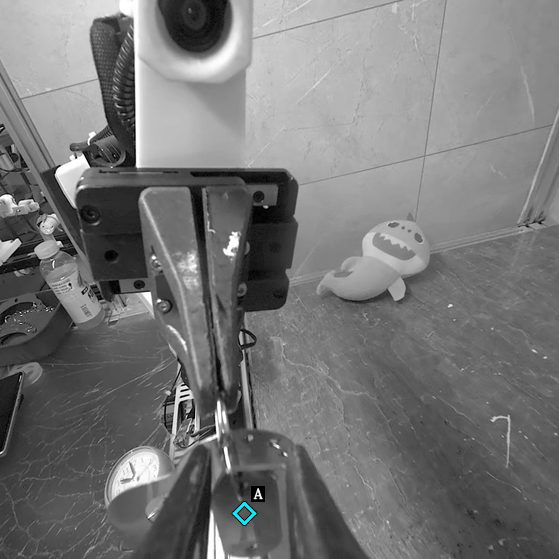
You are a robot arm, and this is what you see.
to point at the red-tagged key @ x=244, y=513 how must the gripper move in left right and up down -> 0.0 in left and 0.3 in down.
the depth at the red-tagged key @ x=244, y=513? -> 3.5 in.
